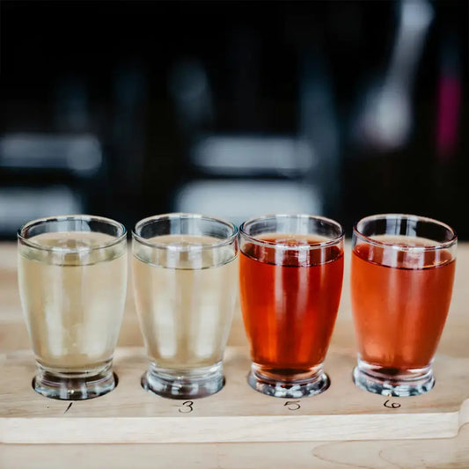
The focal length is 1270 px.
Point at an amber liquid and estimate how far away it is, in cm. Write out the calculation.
Pixel: (290, 303)
Endpoints: (285, 378), (294, 236)
Size in the image = √((294 − 285)² + (378 − 236)²) = 142 px
Physical size ≈ 7.8 cm
Distance from the camera = focal length × physical size / size in the image = 1270 × 7.8 / 142 = 69.8 cm
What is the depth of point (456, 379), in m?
0.730
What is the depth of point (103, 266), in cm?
67.8
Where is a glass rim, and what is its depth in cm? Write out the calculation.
Pixel: (69, 218)
Endpoints: (17, 234), (126, 231)
Size in the image = √((126 − 17)² + (234 − 231)²) = 109 px
Physical size ≈ 5.9 cm
Distance from the camera = focal length × physical size / size in the image = 1270 × 5.9 / 109 = 68.7 cm
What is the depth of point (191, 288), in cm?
67.9
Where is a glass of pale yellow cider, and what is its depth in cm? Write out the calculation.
Pixel: (185, 301)
Endpoints: (185, 215), (185, 398)
Size in the image = 398 − 215 = 183 px
Physical size ≈ 9.9 cm
Distance from the camera = focal length × physical size / size in the image = 1270 × 9.9 / 183 = 68.7 cm
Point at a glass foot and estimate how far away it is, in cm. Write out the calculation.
Pixel: (184, 381)
Endpoints: (142, 382), (223, 380)
Size in the image = √((223 − 142)² + (382 − 380)²) = 81 px
Physical size ≈ 4.5 cm
Distance from the camera = focal length × physical size / size in the image = 1270 × 4.5 / 81 = 70.6 cm
